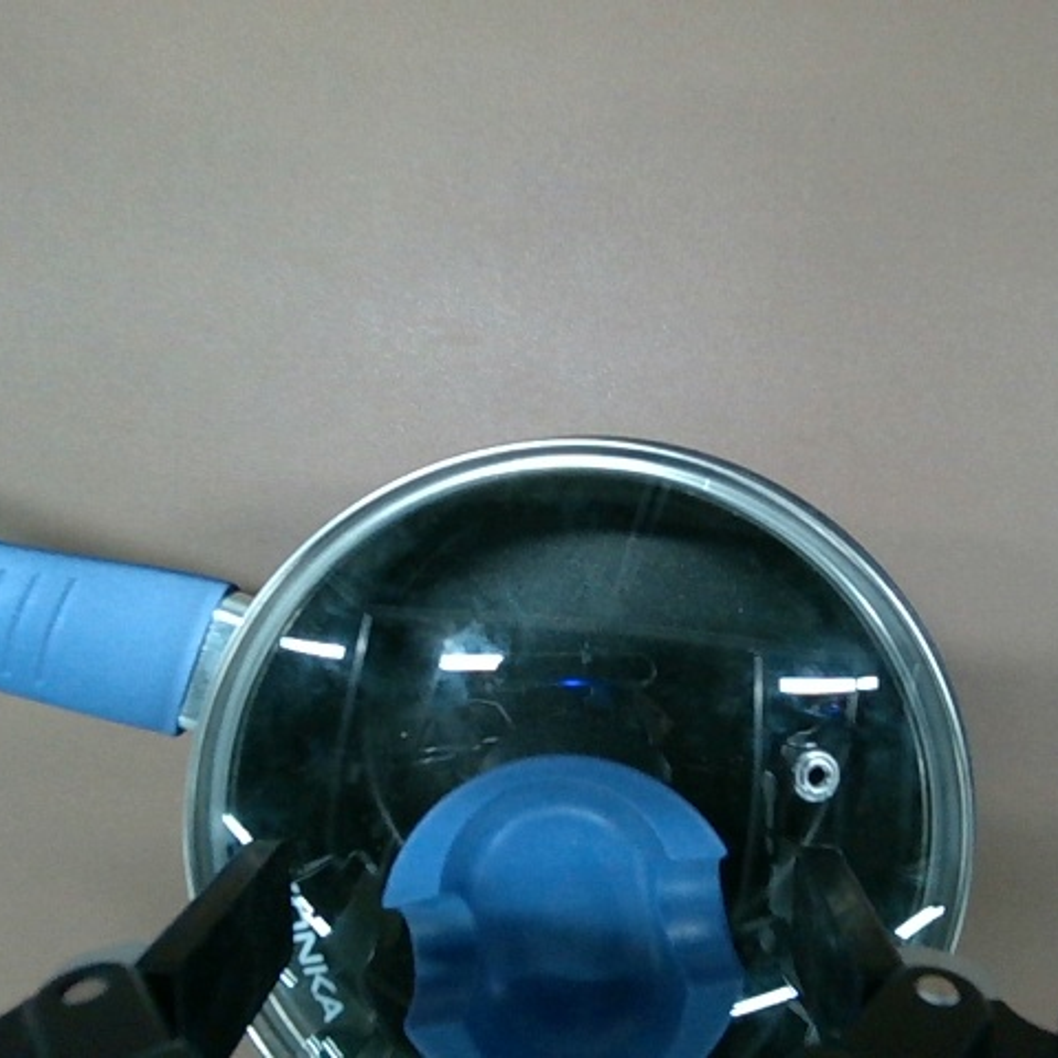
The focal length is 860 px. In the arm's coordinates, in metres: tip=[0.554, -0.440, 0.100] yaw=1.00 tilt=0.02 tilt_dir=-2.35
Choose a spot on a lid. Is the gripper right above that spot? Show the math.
Lid: pixel (629, 605)
Spot straight below the gripper: (546, 861)
Offset right in the image ≈ 0.017 m
Offset up in the image ≈ 0.045 m
Image right, in the arm's axes = (cos(yaw), sin(yaw)) = (cos(1.00), sin(1.00)) = (0.540, 0.841)
Image up, in the arm's axes = (-sin(yaw), cos(yaw)) = (-0.841, 0.540)
Move = offset right × image right + offset up × image up = 0.017 × (0.540, 0.841) + 0.045 × (-0.841, 0.540) = (-0.029, 0.039) m
New position = tip + move = (0.554, -0.440) + (-0.029, 0.039) = (0.525, -0.401) m
Length of the move = √((-0.029)² + 0.039²) = 0.049 m
Lined up (within 0.02 m)? 0.049 ≥ 0.02, so no
